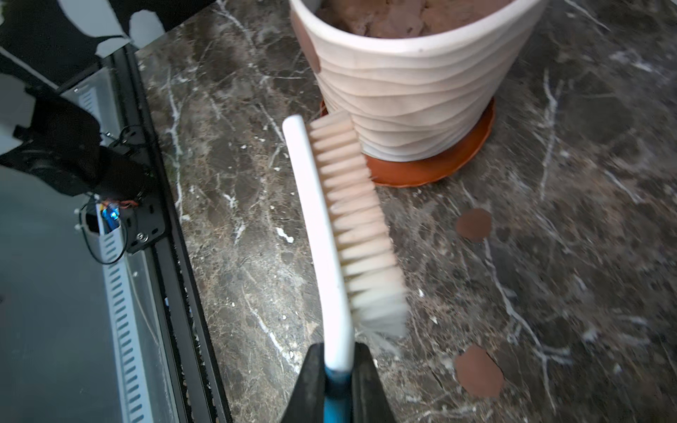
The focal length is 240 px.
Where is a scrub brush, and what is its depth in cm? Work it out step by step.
Position in the image: (360, 279)
Edge pixels: (314, 269), (396, 257)
Size in the image = sqrt((396 - 314)^2 + (269 - 257)^2) = 83 px
Actual size: about 3.0 cm
Depth = focal length * actual size / size in the image = 240 * 3.0 / 83 = 8.7 cm
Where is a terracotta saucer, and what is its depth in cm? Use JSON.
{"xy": [419, 172], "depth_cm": 27.8}
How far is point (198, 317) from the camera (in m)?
0.31
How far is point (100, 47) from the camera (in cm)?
47.0
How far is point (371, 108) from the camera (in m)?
0.19
